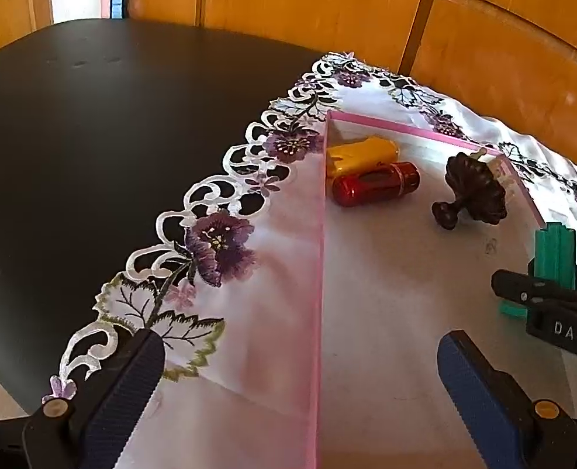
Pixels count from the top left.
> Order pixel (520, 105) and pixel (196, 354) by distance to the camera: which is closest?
Looks like pixel (196, 354).
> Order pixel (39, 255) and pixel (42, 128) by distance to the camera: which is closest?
Looks like pixel (39, 255).
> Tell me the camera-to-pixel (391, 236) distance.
The depth is 9.4 inches.
